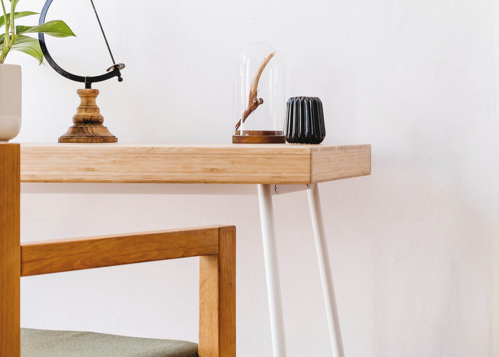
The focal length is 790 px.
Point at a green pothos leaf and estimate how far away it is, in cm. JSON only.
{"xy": [48, 29], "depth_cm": 179.9}
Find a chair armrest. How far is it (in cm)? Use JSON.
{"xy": [115, 250], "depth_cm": 114.1}
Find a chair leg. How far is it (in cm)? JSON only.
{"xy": [218, 298], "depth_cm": 120.7}
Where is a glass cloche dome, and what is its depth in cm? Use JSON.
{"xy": [259, 96], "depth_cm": 179.7}
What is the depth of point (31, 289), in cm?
217.4
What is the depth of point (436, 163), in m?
1.856
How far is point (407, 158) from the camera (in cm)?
187.9
